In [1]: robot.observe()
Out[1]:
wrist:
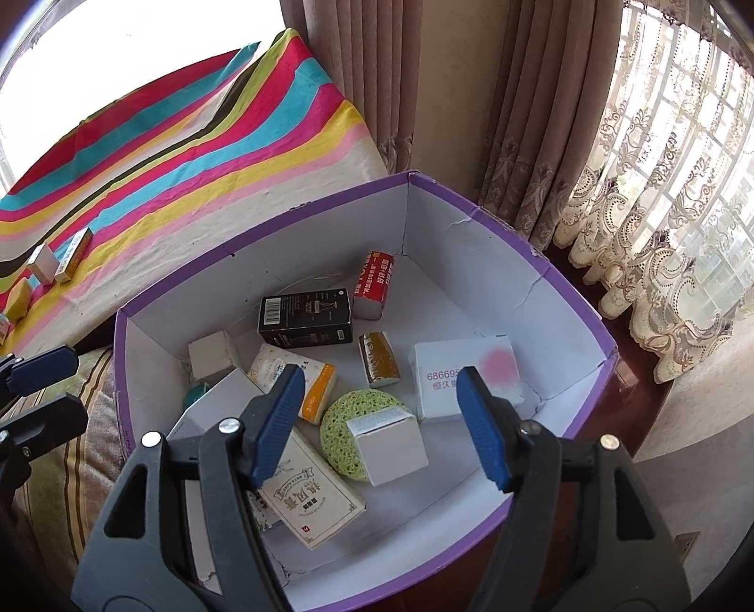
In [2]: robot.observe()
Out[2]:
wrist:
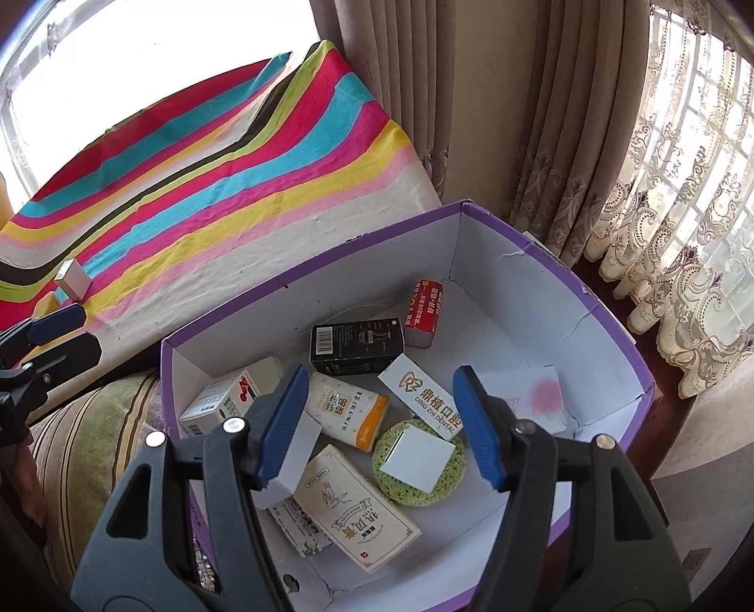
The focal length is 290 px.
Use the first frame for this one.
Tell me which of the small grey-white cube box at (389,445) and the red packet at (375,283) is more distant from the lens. The red packet
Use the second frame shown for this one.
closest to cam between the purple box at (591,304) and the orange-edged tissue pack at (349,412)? The purple box
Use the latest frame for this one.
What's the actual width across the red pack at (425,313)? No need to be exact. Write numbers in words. Three centimetres
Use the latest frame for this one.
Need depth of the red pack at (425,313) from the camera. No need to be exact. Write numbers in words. Twenty-seven centimetres
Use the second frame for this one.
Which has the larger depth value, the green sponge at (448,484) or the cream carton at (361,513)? The green sponge
